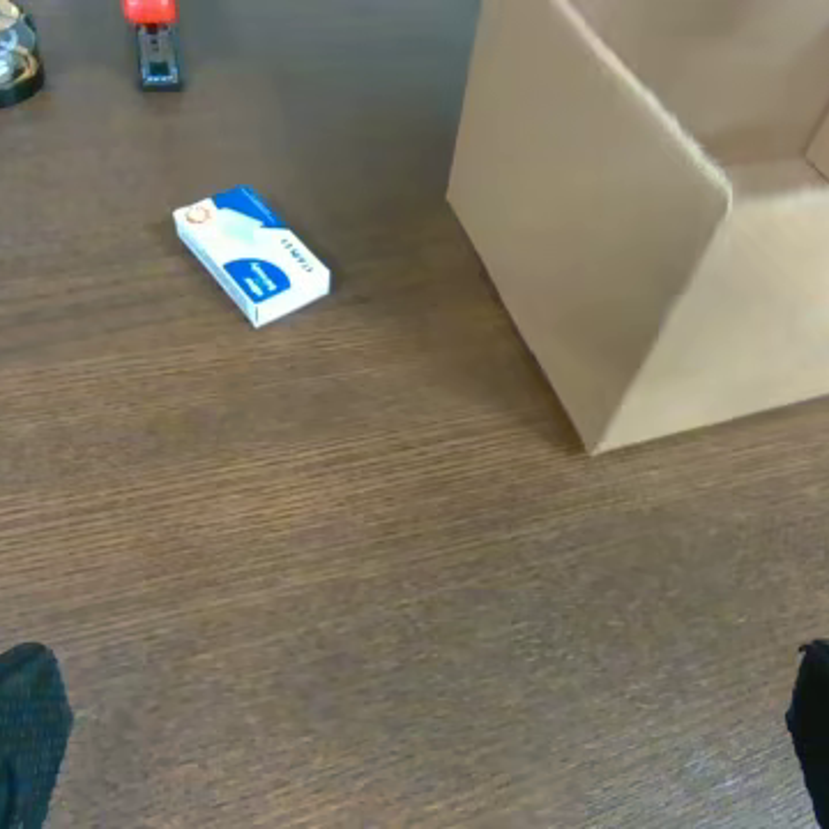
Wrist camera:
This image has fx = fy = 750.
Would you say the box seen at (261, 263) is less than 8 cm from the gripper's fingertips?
No
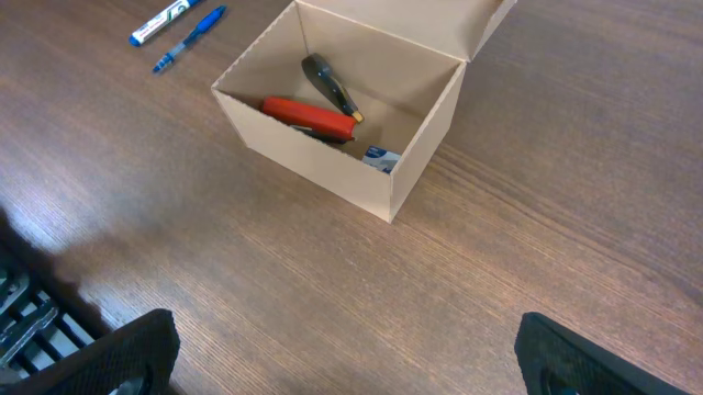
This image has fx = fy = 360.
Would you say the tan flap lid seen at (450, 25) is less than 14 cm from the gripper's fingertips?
No
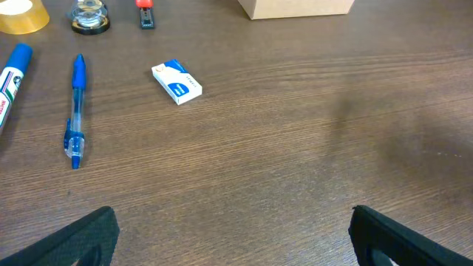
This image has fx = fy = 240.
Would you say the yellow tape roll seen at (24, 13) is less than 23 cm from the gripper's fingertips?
No
